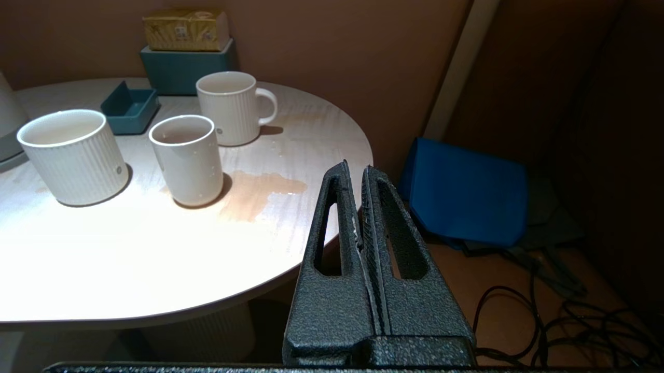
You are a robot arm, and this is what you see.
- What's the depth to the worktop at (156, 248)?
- 0.384 m.
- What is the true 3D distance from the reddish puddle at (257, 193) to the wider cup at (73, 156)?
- 0.221 m.
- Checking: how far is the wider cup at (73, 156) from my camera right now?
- 0.392 m.
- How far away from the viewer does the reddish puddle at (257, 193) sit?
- 0.471 m.
